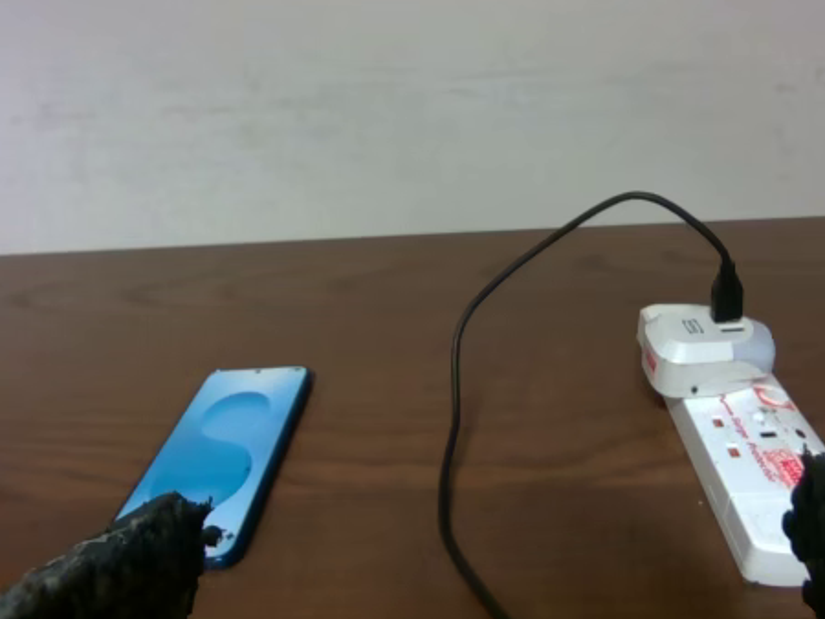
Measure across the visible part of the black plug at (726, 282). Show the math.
Physical span ~ 3.7 cm
Endpoints: (726, 260), (726, 321)
Span in pixels = 321 - 260 = 61 px
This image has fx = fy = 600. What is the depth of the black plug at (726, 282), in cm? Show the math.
Depth = focal length * physical span / span in pixels = 600 * 3.7 / 61 = 36.4 cm
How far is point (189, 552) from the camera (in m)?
0.093
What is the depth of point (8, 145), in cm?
58.3
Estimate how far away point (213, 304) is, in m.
0.510
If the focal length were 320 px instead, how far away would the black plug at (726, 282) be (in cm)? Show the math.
Depth = focal length * physical span / span in pixels = 320 * 3.7 / 61 = 19.4 cm
